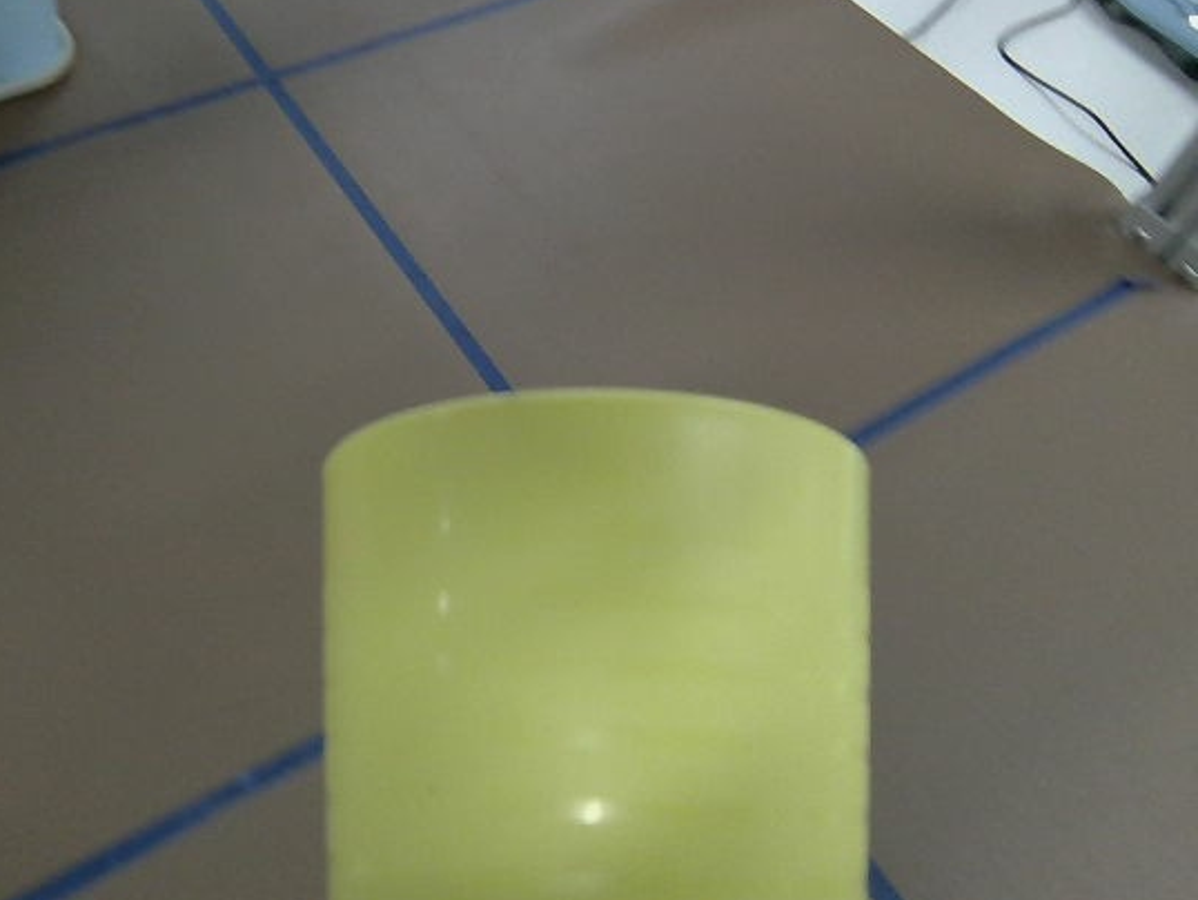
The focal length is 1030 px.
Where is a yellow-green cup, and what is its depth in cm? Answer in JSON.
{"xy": [597, 593], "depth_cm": 13.3}
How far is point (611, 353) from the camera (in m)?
0.532
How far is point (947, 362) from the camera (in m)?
0.540
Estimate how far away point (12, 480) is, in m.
0.471
